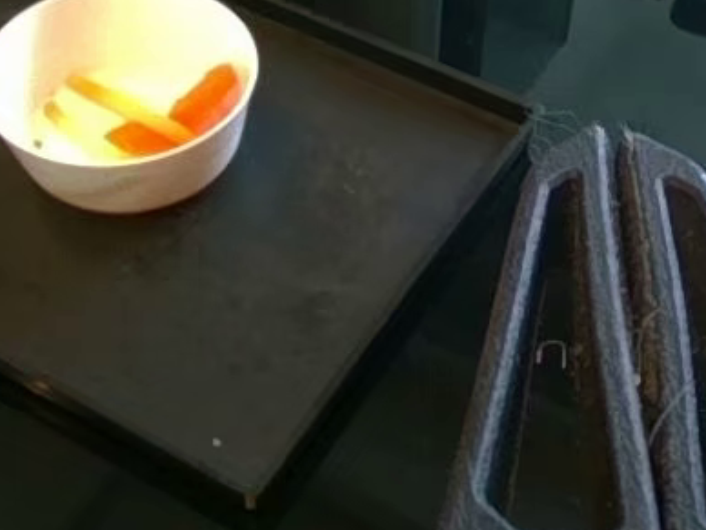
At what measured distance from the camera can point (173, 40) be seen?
577 millimetres

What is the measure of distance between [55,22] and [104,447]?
0.211 m

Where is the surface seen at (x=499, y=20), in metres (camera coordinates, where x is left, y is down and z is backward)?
(-0.081, -0.134, -0.633)

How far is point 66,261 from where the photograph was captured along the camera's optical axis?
1.721ft

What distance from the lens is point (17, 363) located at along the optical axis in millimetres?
482

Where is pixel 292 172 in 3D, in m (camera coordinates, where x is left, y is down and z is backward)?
(0.026, -0.043, -0.555)

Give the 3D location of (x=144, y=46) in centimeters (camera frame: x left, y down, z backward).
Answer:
(9.8, -10.5, -58.0)

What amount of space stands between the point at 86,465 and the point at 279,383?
78 mm

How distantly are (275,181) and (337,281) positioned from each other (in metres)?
0.065

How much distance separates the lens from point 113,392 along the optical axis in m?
0.484

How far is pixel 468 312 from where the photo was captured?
50.8 cm

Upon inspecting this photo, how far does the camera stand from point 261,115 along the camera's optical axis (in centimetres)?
57.8

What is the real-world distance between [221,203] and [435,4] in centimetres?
18.3

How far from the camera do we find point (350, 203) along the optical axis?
1.783 ft

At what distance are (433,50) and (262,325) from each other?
0.197 meters

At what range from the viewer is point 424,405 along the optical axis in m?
0.480

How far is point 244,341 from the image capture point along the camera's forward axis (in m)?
0.498
